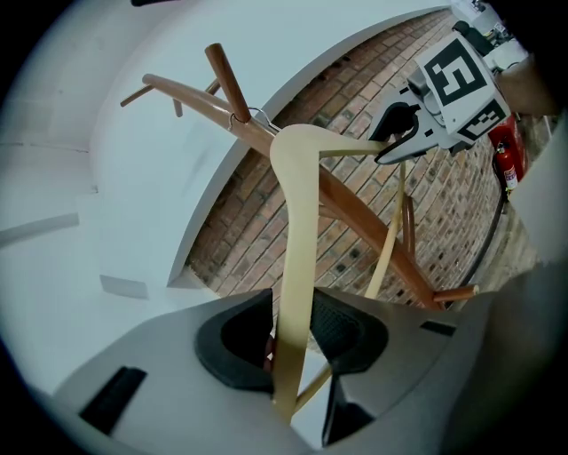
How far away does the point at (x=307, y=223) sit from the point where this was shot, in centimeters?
Roughly 9.8 cm from the viewpoint.
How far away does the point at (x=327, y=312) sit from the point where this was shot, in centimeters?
Roughly 7.0 cm from the viewpoint.
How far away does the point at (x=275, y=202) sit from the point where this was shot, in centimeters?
Roughly 46.1 cm from the viewpoint.
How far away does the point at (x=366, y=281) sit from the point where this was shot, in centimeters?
Roughly 47.2 cm from the viewpoint.
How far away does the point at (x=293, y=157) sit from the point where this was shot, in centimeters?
Roughly 11.0 cm from the viewpoint.
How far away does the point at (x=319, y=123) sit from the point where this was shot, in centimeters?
Roughly 38.6 cm from the viewpoint.
